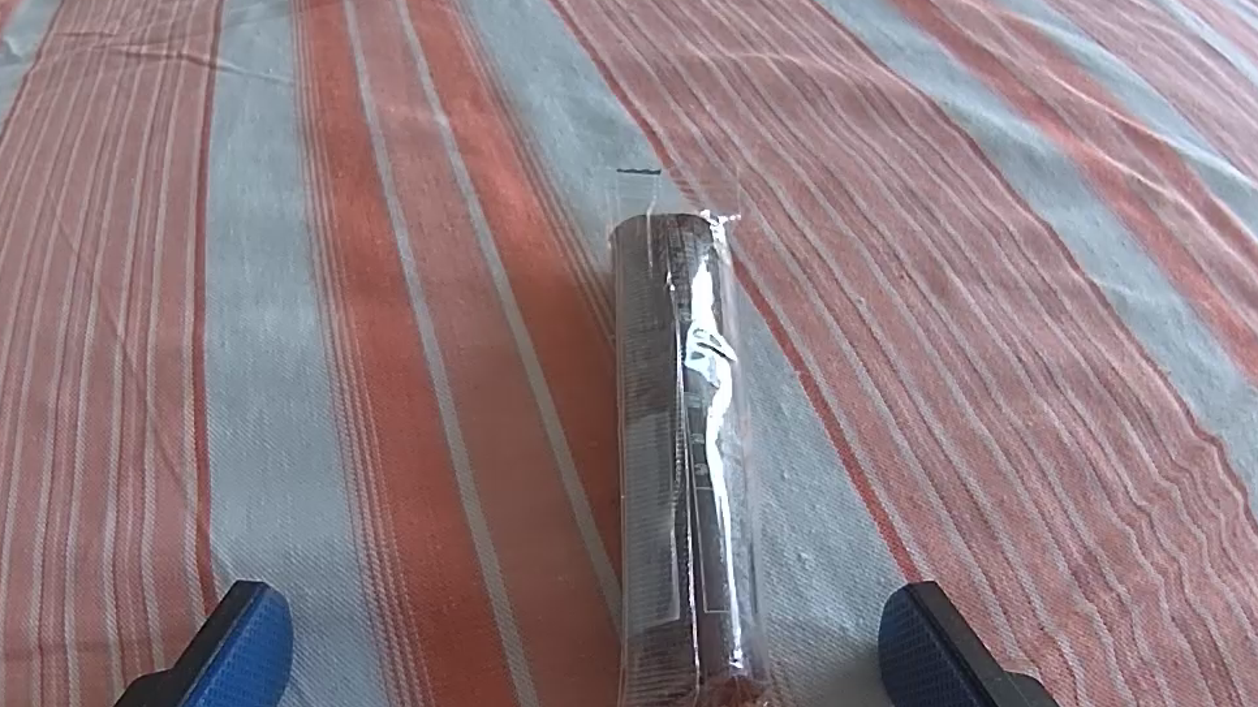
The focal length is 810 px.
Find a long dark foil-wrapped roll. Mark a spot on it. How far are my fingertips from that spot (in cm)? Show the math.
Where the fingertips would meet: pixel (580, 596), depth: about 12.9 cm
Long dark foil-wrapped roll: pixel (689, 665), depth: about 9.7 cm
Ahead = object depth - fingertip depth = 9.7 - 12.9 = -3.2 cm
Right of the fingertips: about 1.4 cm
Down from the fingertips: about 0.0 cm
Total distance = sqrt(ahead^2 + right^2 + down^2) = sqrt((-3.2)^2 + 1.4^2 + 0.0^2) = 3.5 cm
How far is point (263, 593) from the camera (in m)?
0.107
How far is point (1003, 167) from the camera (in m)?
0.184
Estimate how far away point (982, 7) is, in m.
0.240
